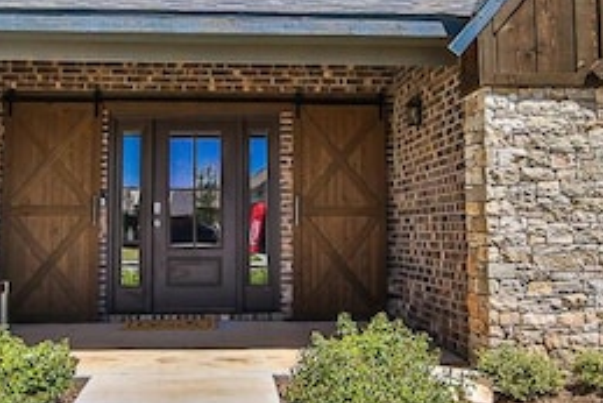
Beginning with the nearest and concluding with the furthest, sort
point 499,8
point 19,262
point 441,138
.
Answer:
1. point 499,8
2. point 441,138
3. point 19,262

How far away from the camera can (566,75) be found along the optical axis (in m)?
6.72

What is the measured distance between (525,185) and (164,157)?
4808mm

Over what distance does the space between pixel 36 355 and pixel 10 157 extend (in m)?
4.50

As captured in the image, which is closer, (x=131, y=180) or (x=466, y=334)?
(x=466, y=334)

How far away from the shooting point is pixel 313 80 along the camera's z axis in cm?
969

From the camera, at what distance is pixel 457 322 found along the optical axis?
7.47m

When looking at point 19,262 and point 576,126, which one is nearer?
point 576,126

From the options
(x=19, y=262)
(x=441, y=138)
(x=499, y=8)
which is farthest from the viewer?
(x=19, y=262)

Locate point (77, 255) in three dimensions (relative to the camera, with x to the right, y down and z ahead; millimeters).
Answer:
(-2768, 650, 9486)

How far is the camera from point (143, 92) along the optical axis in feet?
31.3

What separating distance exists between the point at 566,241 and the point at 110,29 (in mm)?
4347

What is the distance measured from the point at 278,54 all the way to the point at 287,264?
3.38 metres

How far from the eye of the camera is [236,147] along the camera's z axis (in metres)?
9.79

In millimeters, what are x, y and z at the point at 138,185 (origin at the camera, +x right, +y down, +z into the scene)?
(-2076, -217, 9728)

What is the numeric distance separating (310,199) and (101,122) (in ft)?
9.18

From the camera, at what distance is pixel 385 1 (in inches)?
294

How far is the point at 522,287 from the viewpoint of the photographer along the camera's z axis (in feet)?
21.8

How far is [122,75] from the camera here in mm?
9500

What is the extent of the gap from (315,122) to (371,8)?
2748 millimetres

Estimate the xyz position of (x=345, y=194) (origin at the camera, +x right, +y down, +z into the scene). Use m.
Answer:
(0.55, -0.10, 9.77)

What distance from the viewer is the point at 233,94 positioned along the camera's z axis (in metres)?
9.62

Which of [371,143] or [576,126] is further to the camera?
[371,143]
